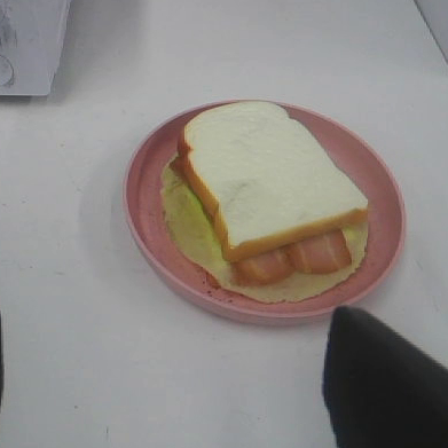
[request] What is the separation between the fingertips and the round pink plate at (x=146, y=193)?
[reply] Approx. 33.9 centimeters
